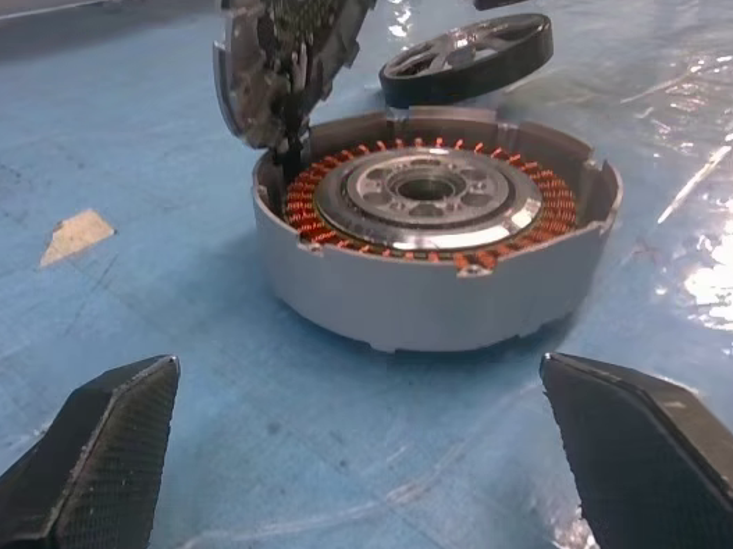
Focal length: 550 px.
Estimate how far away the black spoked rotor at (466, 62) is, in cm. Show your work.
Actual span ≈ 8.0 cm
Opposite edges: (383, 86), (551, 38)
Span in pixels = √((551 − 383)² + (86 − 38)²) = 175 px
Distance = focal length × actual span ÷ span in pixels = 550 × 8.0 ÷ 175 = 25.1 cm
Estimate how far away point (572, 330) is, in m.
0.145
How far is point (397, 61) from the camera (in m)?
0.288
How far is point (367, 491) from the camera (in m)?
0.111
